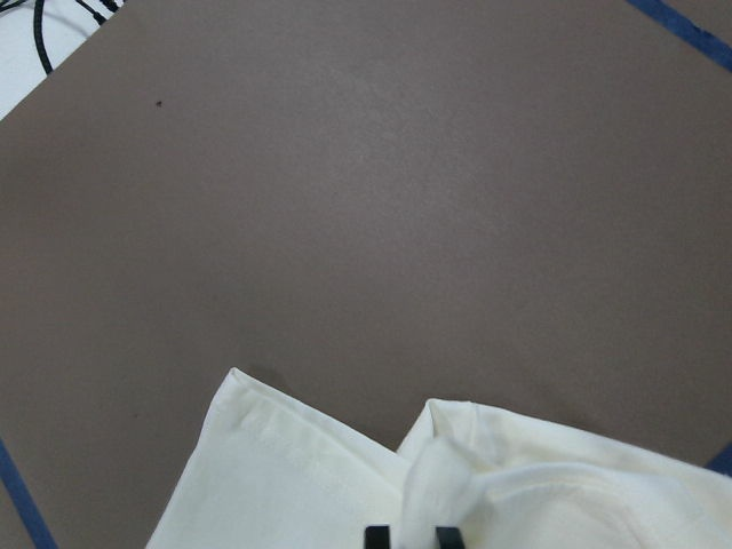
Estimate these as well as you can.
Question: Guess how far the point at 569,208 is from the lens.
Answer: The camera is separated from the point at 569,208 by 24.5 cm.

Question: Is the point at 151,231 less than 40 cm out from the lens?
Answer: yes

Question: What distance is the point at 145,275 from the camera at?
Answer: The point at 145,275 is at a depth of 28.7 cm.

Question: Compared with the point at 535,94, is the point at 10,288 closer to the camera?
Answer: no

Question: what depth is the point at 25,511 at
Answer: The camera is separated from the point at 25,511 by 26.8 cm.

